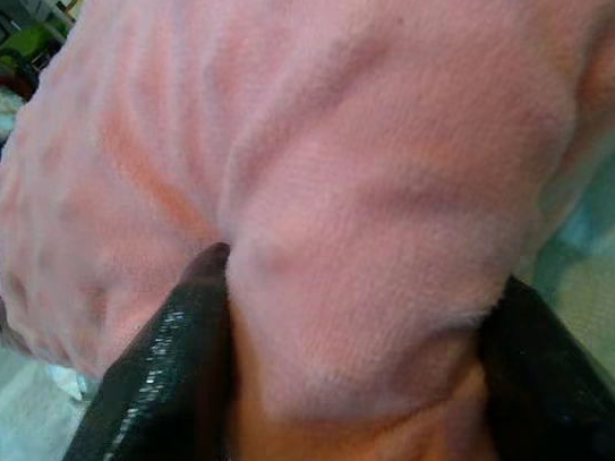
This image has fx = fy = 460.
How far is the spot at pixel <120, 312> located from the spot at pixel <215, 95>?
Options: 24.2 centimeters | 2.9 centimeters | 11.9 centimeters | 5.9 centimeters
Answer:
5.9 centimeters
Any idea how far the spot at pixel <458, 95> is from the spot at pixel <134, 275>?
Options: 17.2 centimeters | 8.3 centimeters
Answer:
8.3 centimeters
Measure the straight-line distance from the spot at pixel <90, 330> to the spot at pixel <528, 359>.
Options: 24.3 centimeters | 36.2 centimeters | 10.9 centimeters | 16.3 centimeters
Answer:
10.9 centimeters
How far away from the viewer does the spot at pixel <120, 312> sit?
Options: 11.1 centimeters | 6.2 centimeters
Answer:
11.1 centimeters
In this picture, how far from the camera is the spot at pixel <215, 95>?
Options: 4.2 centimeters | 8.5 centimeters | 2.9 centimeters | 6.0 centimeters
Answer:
8.5 centimeters
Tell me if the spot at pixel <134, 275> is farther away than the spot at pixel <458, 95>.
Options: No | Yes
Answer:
Yes
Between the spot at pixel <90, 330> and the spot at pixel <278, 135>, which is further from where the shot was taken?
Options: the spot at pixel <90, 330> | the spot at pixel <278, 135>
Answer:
the spot at pixel <90, 330>
